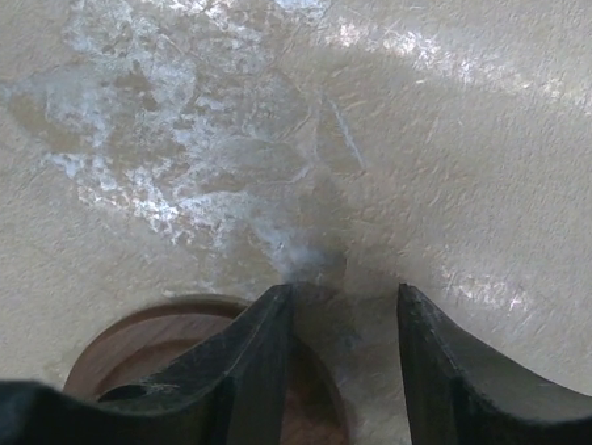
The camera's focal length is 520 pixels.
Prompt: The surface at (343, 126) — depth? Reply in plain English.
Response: Somewhere near 14.1 cm.

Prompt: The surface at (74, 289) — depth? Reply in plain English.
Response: Somewhere near 16.1 cm.

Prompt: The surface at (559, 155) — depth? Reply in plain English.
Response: Somewhere near 13.6 cm.

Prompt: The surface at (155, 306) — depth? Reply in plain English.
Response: Somewhere near 15.9 cm.

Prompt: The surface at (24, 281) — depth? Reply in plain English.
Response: Somewhere near 16.2 cm.

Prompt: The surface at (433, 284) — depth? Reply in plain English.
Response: Somewhere near 14.8 cm.

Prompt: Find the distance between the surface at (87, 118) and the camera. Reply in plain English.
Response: Close to 14.8 cm.

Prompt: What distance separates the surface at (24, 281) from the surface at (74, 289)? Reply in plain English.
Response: I'd say 1.5 cm.

